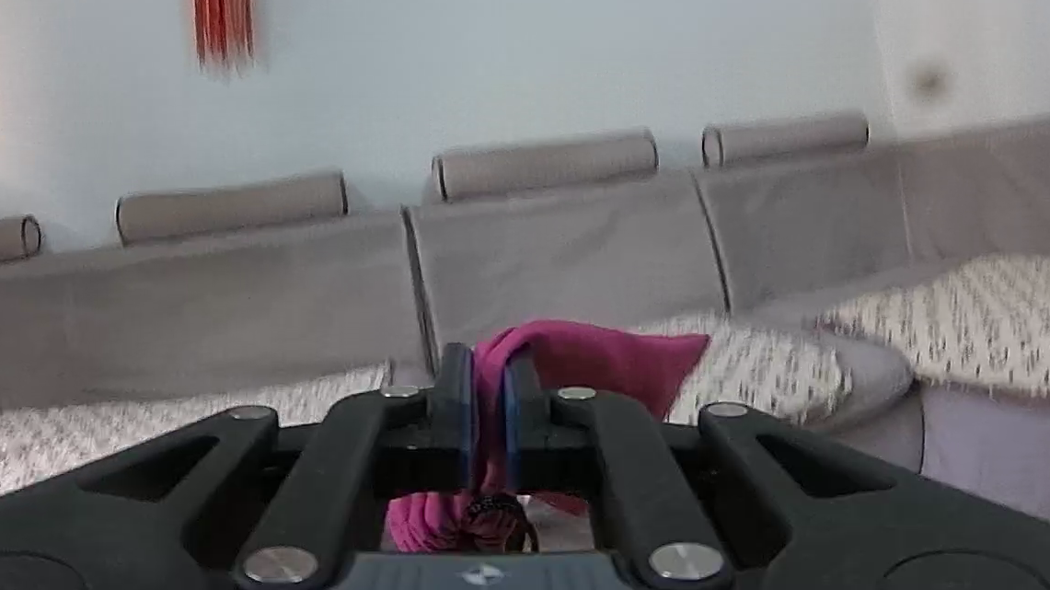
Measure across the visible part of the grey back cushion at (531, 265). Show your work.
Actual span ≈ 56.1 cm
Opposite edges: (423, 280), (710, 241)
Span in the image = √((710 − 423)² + (280 − 241)²) = 290 px
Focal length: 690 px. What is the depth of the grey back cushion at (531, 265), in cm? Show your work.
Depth = focal length × actual span / span in the image = 690 × 56.1 / 290 = 133.5 cm
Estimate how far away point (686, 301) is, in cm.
127.5
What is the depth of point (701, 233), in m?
1.307
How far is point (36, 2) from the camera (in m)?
1.185
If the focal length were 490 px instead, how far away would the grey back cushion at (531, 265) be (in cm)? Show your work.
Depth = focal length × actual span / span in the image = 490 × 56.1 / 290 = 94.8 cm
